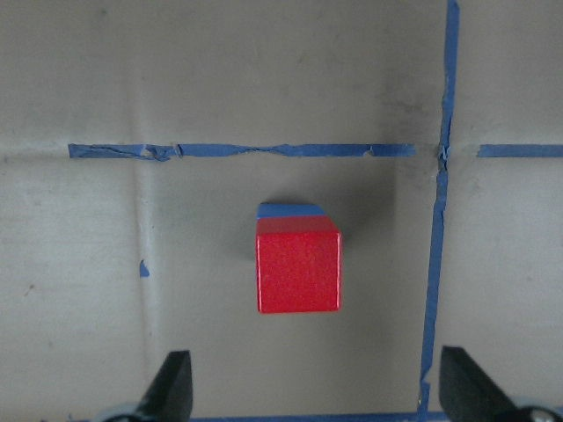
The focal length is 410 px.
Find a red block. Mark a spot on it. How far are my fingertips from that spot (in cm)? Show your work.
Where the fingertips would meet: at (313, 358), depth ≈ 16.0 cm
Red block: at (297, 248), depth ≈ 23.0 cm
Forward = object depth − fingertip depth = 23.0 − 16.0 = 7.0 cm
Right of the fingertips ≈ -0.4 cm
Down from the fingertips ≈ -3.7 cm
Straight-line distance = √(forward² + right² + down²) = √(7.0² + (-0.4)² + (-3.7)²) = 7.9 cm
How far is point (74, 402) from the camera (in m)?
0.352
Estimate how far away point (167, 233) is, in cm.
32.6
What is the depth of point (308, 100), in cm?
31.0
